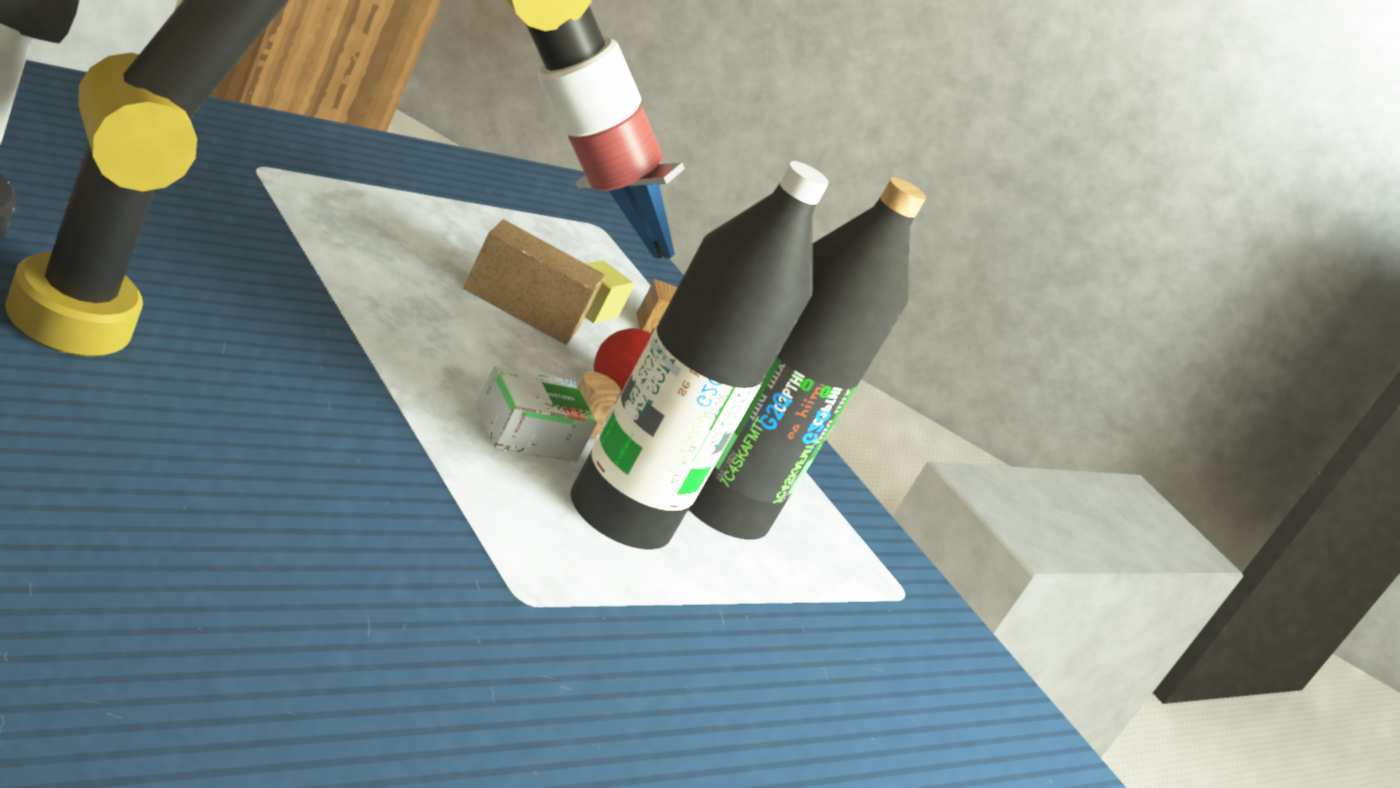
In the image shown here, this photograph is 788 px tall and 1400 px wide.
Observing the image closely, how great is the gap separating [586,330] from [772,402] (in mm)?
301

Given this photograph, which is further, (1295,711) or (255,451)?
(1295,711)

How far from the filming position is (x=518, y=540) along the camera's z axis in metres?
1.16

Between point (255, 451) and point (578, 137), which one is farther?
point (578, 137)

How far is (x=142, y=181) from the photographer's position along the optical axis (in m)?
1.05

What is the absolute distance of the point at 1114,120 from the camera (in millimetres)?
3755

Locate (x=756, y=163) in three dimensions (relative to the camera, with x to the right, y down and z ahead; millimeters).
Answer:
(140, -571, 4007)

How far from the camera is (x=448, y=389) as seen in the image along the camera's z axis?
1294mm

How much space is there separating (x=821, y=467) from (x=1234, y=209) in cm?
258.0

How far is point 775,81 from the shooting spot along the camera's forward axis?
392.4cm

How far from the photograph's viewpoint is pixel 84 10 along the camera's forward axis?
3.18 meters

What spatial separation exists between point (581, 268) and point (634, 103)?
0.819 feet

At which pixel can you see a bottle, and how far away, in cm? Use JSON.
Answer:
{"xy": [815, 366], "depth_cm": 123.4}

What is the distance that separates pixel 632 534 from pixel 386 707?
30.5cm

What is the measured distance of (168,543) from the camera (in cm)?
98.8

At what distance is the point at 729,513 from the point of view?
129.6cm

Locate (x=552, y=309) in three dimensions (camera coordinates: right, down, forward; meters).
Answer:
(-0.132, -0.075, 1.443)

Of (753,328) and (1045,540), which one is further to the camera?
(1045,540)
